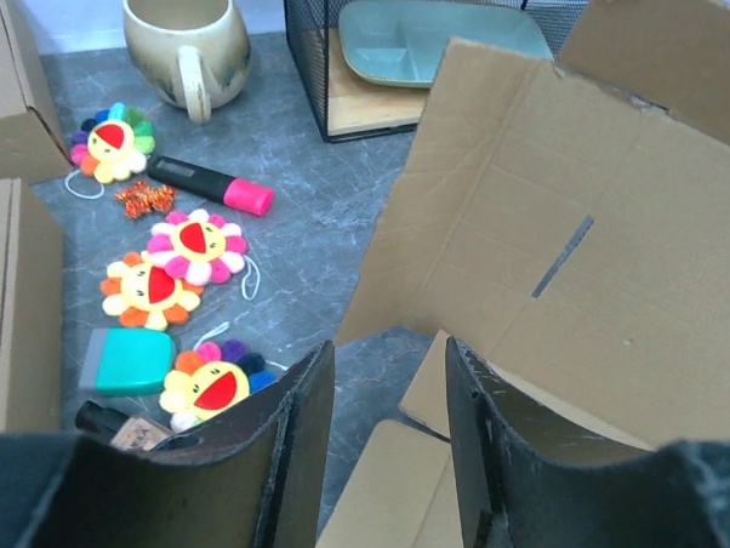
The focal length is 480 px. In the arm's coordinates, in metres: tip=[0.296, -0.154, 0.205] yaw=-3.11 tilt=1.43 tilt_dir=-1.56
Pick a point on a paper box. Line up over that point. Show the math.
Paper box: pixel (588, 239)
Spot straight below the gripper: (362, 459)
Gap right in the image: about 0.114 m
Gap up in the image: about 0.097 m
Image right, in the arm's axes = (cos(yaw), sin(yaw)) = (cos(-3.11), sin(-3.11)) = (-1.000, -0.032)
Image up, in the arm's axes = (-sin(yaw), cos(yaw)) = (0.032, -1.000)
Move = gap right * image right + gap up * image up = 0.114 * (-1.000, -0.032) + 0.097 * (0.032, -1.000) = (-0.111, -0.101) m
New position = tip + move = (0.296, -0.154) + (-0.111, -0.101) = (0.185, -0.255) m
Length of the move = sqrt((-0.111)^2 + (-0.101)^2) = 0.150 m
Lined up before moving (within 0.02 m)? 0.150 >= 0.02, so no
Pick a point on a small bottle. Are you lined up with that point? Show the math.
Small bottle: pixel (127, 433)
Spot straight below the gripper: (362, 459)
Gap right in the image: about -0.139 m
Gap up in the image: about 0.013 m
Image right, in the arm's axes = (cos(yaw), sin(yaw)) = (cos(-3.11), sin(-3.11)) = (-1.000, -0.032)
Image up, in the arm's axes = (-sin(yaw), cos(yaw)) = (0.032, -1.000)
Move = gap right * image right + gap up * image up = -0.139 * (-1.000, -0.032) + 0.013 * (0.032, -1.000) = (0.139, -0.009) m
New position = tip + move = (0.296, -0.154) + (0.139, -0.009) = (0.435, -0.163) m
Length of the move = sqrt(0.139^2 + (-0.009)^2) = 0.139 m
Lined up (within 0.02 m)? 0.139 >= 0.02, so no
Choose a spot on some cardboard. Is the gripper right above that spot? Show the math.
Cardboard: pixel (33, 157)
Spot straight below the gripper: (362, 459)
Gap right in the image: about -0.268 m
Gap up in the image: about 0.226 m
Image right, in the arm's axes = (cos(yaw), sin(yaw)) = (cos(-3.11), sin(-3.11)) = (-1.000, -0.032)
Image up, in the arm's axes = (-sin(yaw), cos(yaw)) = (0.032, -1.000)
Move = gap right * image right + gap up * image up = -0.268 * (-1.000, -0.032) + 0.226 * (0.032, -1.000) = (0.275, -0.217) m
New position = tip + move = (0.296, -0.154) + (0.275, -0.217) = (0.571, -0.371) m
Length of the move = sqrt(0.275^2 + (-0.217)^2) = 0.350 m
Lined up (within 0.02 m)? 0.350 >= 0.02, so no
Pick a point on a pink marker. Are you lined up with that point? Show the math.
Pink marker: pixel (240, 194)
Spot straight below the gripper: (362, 459)
Gap right in the image: about -0.106 m
Gap up in the image: about 0.211 m
Image right, in the arm's axes = (cos(yaw), sin(yaw)) = (cos(-3.11), sin(-3.11)) = (-1.000, -0.032)
Image up, in the arm's axes = (-sin(yaw), cos(yaw)) = (0.032, -1.000)
Move = gap right * image right + gap up * image up = -0.106 * (-1.000, -0.032) + 0.211 * (0.032, -1.000) = (0.113, -0.208) m
New position = tip + move = (0.296, -0.154) + (0.113, -0.208) = (0.409, -0.362) m
Length of the move = sqrt(0.113^2 + (-0.208)^2) = 0.237 m
Lined up (within 0.02 m)? 0.237 >= 0.02, so no
